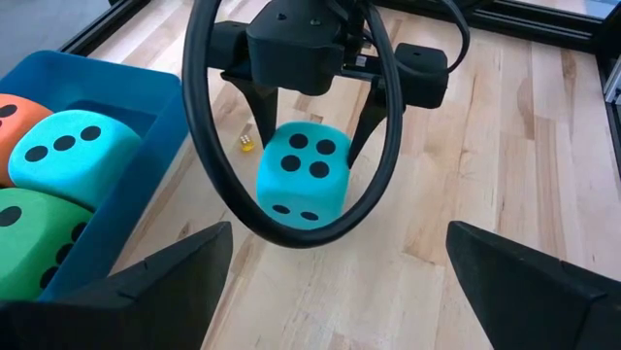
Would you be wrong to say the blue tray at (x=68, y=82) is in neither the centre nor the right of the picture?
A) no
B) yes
A) no
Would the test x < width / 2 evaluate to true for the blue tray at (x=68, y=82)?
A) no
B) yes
B) yes
